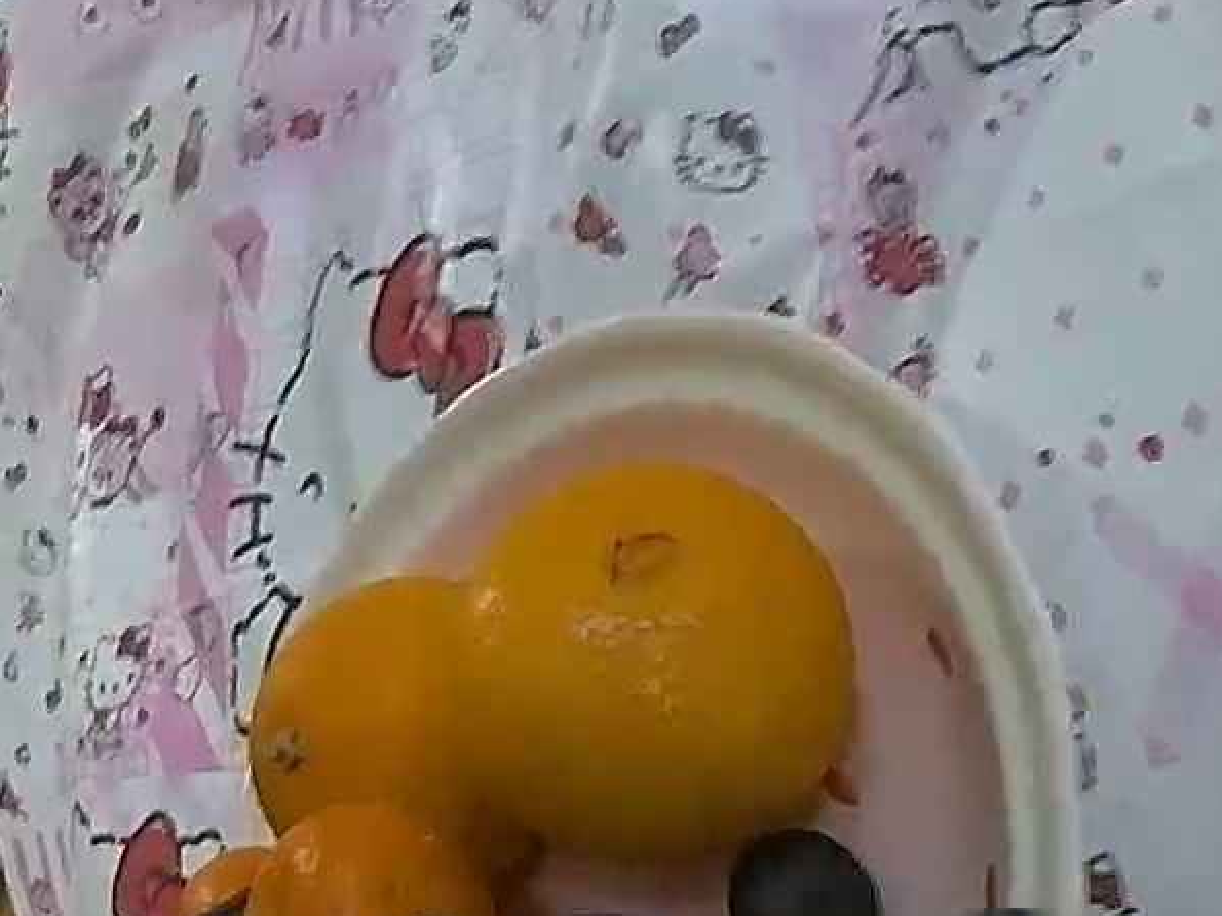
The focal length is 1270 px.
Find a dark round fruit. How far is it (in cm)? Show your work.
Location: (802, 900)
Edge pixels: (727, 907), (877, 896)
Size in pixels = √((877 − 727)² + (907 − 896)²) = 150 px
Real size ≈ 2.2 cm
Depth = focal length × real size / size in pixels = 1270 × 2.2 / 150 = 18.6 cm
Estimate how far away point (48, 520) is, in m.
0.403
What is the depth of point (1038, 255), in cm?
19.0
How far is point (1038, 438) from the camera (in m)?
0.184
